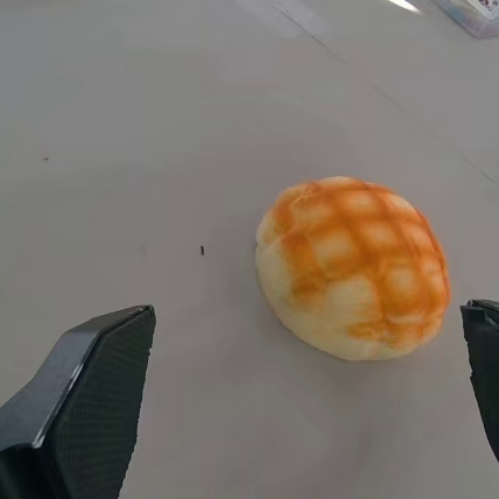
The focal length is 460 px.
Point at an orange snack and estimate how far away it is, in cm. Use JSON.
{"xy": [350, 261], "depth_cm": 18.5}
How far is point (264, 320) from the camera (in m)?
0.20
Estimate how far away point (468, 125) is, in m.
0.36
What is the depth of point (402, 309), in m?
0.18
